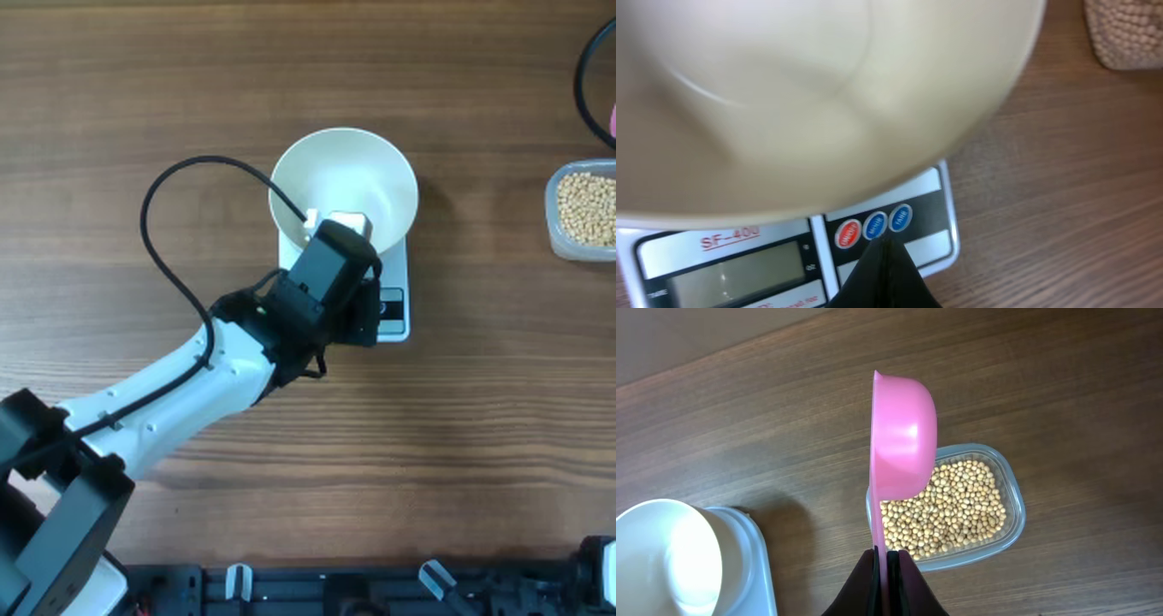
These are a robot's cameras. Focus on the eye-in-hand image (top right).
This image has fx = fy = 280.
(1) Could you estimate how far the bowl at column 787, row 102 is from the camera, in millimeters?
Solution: 116 millimeters, roughly.
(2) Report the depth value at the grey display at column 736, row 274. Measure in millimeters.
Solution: I'd say 121 millimeters.
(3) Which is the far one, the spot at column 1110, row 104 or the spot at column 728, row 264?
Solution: It's the spot at column 1110, row 104.
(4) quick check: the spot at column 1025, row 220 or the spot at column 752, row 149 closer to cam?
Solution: I'd say the spot at column 752, row 149.
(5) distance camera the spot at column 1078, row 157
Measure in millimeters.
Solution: I'd say 222 millimeters.
